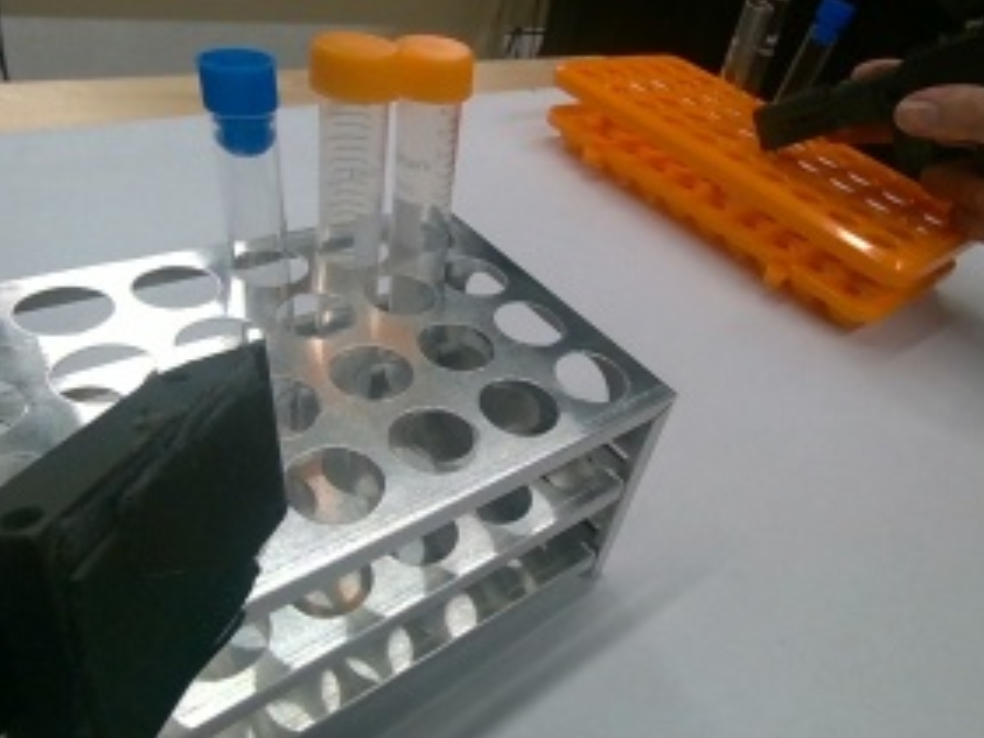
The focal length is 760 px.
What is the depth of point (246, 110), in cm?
16.1
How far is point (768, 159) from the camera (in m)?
0.417
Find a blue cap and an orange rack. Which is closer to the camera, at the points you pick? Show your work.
Blue cap: at (239, 71), depth ≈ 15.6 cm
Orange rack: at (814, 215), depth ≈ 37.6 cm
Depths: 15.6 < 37.6
Closer: blue cap
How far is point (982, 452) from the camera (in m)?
0.335
